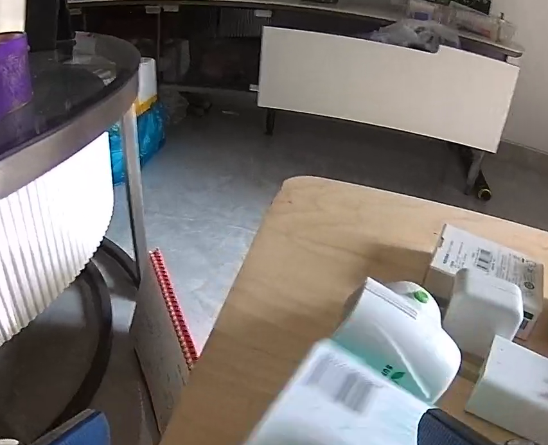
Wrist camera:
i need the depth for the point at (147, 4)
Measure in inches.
The depth is 46.7 in.

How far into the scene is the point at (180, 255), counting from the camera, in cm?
Somewhere near 93.7 cm.

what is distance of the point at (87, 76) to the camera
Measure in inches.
18.2 in, roughly.

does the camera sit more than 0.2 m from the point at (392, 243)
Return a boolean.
true

